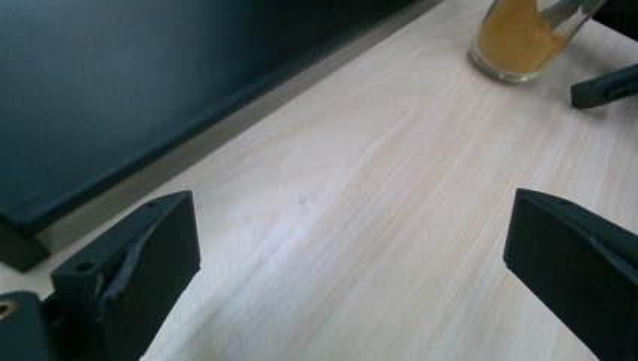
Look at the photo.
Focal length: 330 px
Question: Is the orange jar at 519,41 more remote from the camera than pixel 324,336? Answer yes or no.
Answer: Yes.

